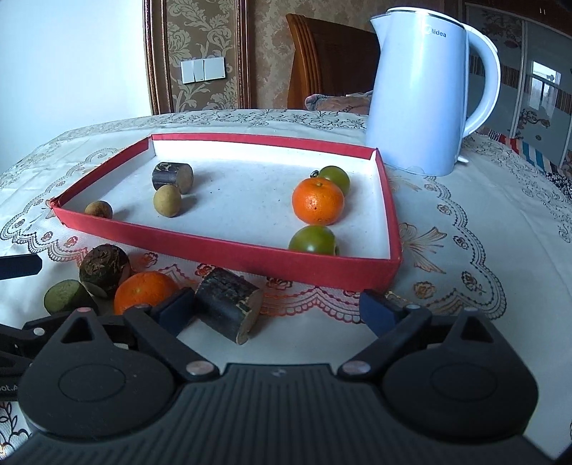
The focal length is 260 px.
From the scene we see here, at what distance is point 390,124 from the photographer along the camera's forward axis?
323mm

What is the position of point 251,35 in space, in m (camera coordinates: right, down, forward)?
(-0.111, -0.797, 0.907)

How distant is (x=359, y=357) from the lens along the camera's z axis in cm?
6.1

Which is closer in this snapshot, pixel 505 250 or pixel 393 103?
pixel 505 250

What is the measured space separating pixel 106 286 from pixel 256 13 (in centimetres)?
119.4

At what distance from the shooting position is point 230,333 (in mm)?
126

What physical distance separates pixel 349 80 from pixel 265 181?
120.4cm

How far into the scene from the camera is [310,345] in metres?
0.140

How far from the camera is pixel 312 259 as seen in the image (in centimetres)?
15.4

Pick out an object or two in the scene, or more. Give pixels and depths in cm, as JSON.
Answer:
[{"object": "worktop", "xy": [483, 221], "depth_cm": 23.2}, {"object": "red tray", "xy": [229, 252], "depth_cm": 16.8}]

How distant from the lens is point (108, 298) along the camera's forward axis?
15.7cm

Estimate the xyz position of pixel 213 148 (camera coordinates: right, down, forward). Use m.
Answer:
(-0.084, -0.102, 0.335)

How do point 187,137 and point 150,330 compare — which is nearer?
point 150,330

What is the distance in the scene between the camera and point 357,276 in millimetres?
158

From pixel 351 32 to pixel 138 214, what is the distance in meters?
1.464

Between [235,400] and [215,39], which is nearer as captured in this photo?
[235,400]

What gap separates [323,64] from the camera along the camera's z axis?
1.065 metres

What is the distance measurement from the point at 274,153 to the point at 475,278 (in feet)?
0.847
